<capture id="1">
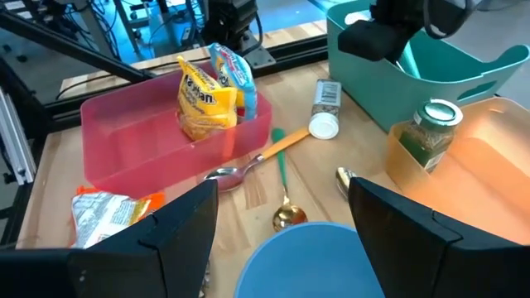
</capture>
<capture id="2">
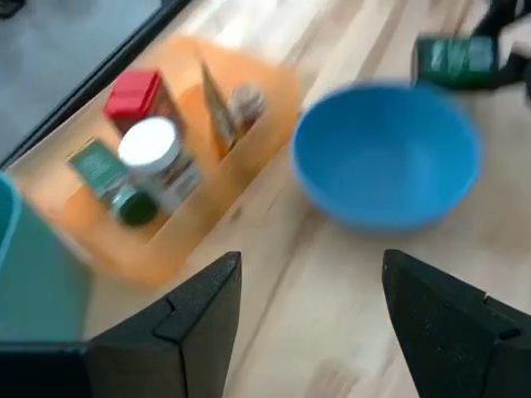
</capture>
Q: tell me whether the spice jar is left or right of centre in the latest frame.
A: left
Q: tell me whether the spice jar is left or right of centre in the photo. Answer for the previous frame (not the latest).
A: right
